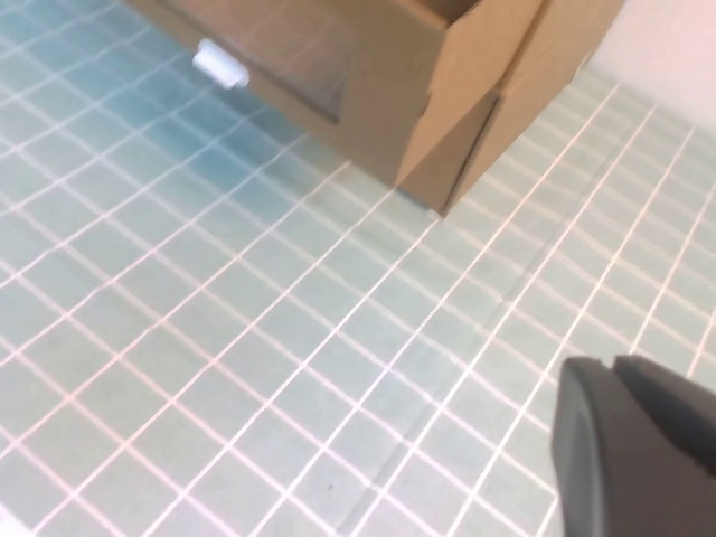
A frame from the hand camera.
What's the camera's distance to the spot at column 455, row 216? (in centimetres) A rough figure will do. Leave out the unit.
59
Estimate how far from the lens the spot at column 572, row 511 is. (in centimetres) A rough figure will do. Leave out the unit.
11
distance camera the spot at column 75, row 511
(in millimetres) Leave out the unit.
388
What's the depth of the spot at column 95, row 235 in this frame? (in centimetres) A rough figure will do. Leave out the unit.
50
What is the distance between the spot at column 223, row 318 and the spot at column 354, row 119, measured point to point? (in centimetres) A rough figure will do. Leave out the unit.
18
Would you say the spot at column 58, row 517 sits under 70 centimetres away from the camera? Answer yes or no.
Yes
